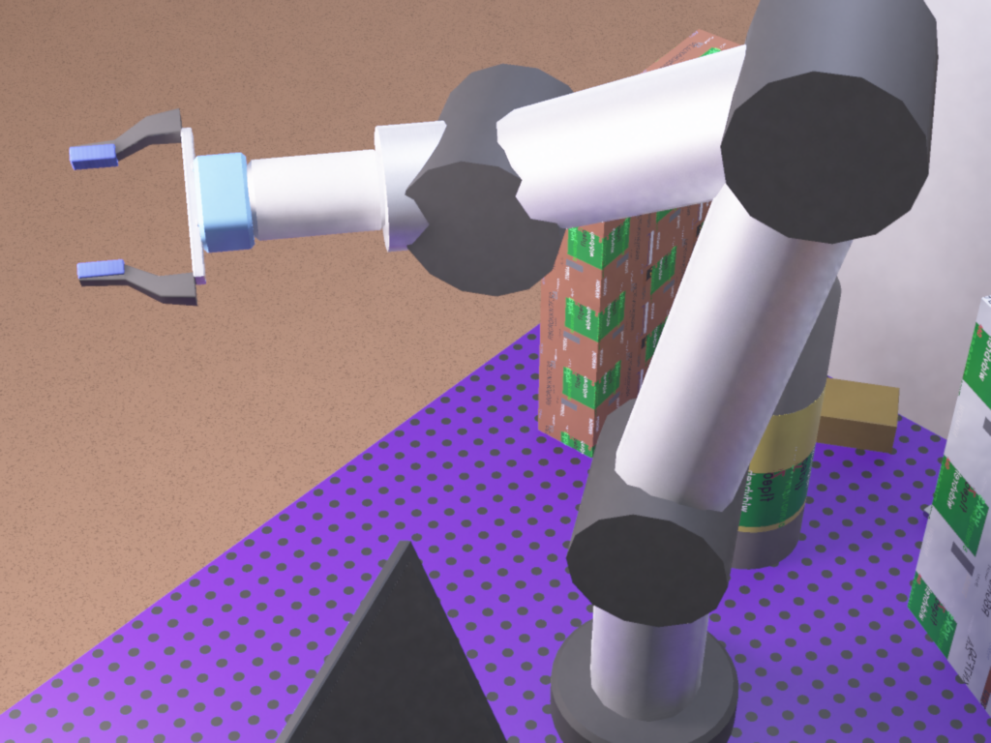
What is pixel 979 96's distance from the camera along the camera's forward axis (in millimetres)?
1624

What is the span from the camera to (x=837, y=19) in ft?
2.650

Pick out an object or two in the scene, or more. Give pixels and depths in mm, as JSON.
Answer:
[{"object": "block", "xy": [858, 415], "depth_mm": 1356}]

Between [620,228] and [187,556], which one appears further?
[187,556]

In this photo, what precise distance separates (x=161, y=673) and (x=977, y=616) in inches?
21.85

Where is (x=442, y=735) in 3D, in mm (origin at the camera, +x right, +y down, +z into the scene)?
(-32, 218, 1049)

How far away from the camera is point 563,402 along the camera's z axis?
1.348m

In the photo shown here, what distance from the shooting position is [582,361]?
130.6 cm

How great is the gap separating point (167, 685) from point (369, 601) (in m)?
0.274

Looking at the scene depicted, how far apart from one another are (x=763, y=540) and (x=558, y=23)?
7.104ft

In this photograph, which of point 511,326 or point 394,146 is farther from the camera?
point 511,326

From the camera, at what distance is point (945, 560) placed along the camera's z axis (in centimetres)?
118.3

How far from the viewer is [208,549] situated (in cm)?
229.7

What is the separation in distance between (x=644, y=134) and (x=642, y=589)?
0.934 ft

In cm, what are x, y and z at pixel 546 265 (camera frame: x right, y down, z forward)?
(2.9, -6.1, 100.3)

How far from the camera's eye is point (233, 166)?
3.279ft

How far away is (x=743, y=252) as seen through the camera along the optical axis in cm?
87.4

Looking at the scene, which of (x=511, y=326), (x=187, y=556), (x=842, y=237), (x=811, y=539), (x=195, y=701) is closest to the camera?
(x=842, y=237)
